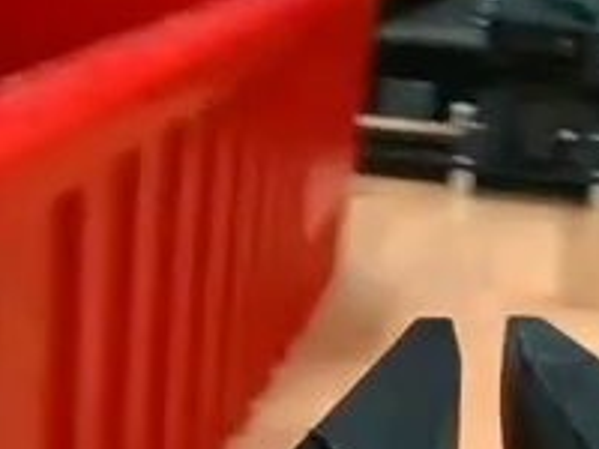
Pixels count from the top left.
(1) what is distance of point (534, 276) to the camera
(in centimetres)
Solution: 63.0 centimetres.
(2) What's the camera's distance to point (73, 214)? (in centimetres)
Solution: 21.3 centimetres.
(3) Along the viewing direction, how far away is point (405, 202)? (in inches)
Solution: 29.9 inches.
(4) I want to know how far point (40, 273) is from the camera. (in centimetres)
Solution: 20.7 centimetres.
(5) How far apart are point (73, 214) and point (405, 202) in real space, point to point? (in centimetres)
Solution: 56.2 centimetres.
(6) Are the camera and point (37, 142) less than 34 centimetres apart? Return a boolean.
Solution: True
